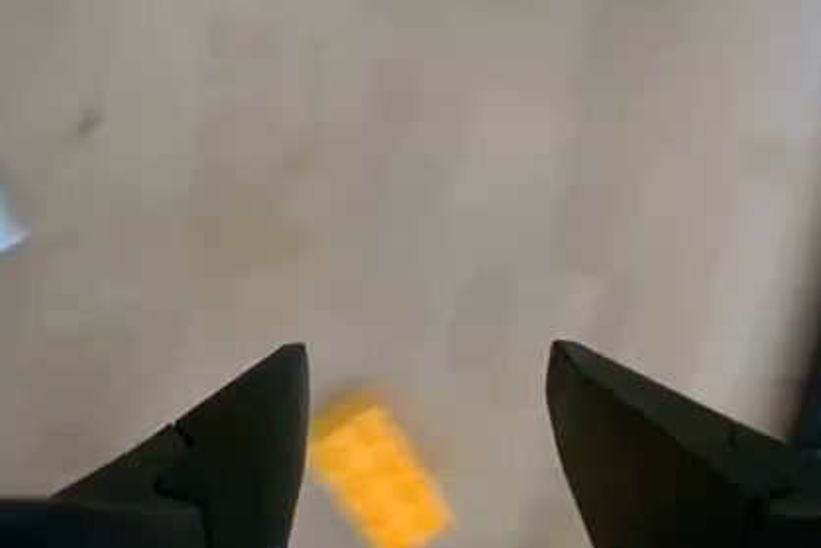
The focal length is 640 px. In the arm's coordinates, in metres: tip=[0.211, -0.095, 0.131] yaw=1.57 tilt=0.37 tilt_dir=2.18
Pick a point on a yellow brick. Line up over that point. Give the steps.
Yellow brick: at (382, 478)
Going straight down, the gripper lands at: (284, 259)
Offset right in the image ≈ 0.033 m
Offset up in the image ≈ -0.083 m
Image right, in the arm's axes = (cos(yaw), sin(yaw)) = (cos(1.57), sin(1.57)) = (0.001, 1.000)
Image up, in the arm's axes = (-sin(yaw), cos(yaw)) = (-1.000, 0.001)
Move = offset right * image right + offset up * image up = 0.033 * (0.001, 1.000) + (-0.083) * (-1.000, 0.001) = (0.083, 0.033) m
New position = tip + move = (0.211, -0.095) + (0.083, 0.033) = (0.294, -0.062) m
Distance to move = sqrt(0.083^2 + 0.033^2) = 0.089 m
Already lined up (within 0.02 m)? 0.089 >= 0.02, so no
